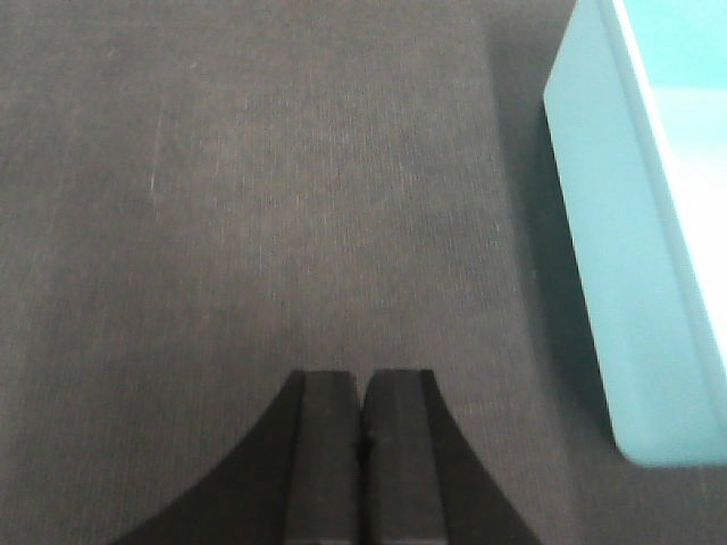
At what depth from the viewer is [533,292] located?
0.945ft

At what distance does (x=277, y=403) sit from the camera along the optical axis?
9.5 centimetres

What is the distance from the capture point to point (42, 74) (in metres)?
0.346

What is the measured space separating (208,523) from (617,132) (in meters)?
0.243

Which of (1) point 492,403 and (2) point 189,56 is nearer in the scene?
(1) point 492,403

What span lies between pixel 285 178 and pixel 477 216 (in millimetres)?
108

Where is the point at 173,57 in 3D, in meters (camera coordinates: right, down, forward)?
(-0.110, -0.120, 0.355)

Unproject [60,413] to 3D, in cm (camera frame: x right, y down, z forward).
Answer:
(-12.9, 7.4, 25.5)

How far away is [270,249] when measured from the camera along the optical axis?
0.290 metres

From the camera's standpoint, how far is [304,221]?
0.299 m

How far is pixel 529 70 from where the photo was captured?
0.360 m

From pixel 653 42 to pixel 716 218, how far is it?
0.104 metres

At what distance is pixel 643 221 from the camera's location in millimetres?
229

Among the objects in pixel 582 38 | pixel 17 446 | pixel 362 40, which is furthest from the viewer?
pixel 362 40

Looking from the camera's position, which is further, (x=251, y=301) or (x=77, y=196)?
(x=77, y=196)

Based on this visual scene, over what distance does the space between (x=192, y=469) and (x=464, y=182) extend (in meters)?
0.201

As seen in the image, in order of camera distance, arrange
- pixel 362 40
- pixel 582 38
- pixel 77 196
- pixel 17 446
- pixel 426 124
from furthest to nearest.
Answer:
pixel 362 40 > pixel 426 124 > pixel 77 196 > pixel 582 38 > pixel 17 446

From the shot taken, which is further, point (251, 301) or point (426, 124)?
point (426, 124)

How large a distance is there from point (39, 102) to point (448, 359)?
0.910ft

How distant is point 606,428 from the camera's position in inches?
10.21

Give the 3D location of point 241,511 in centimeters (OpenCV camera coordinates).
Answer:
(-1.3, 3.2, 6.9)

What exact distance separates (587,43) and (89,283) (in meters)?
0.275

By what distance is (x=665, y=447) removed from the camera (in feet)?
0.733
